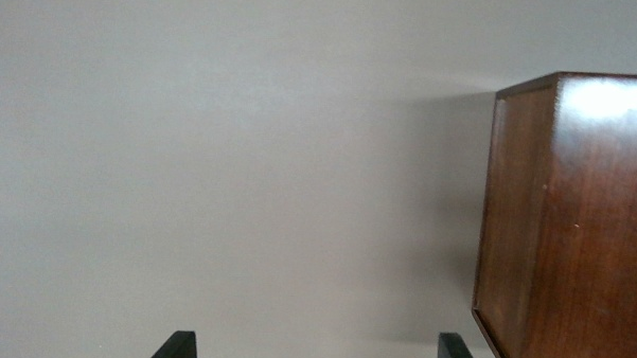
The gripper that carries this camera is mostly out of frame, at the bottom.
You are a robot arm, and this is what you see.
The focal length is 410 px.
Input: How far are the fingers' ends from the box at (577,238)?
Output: 0.356 m
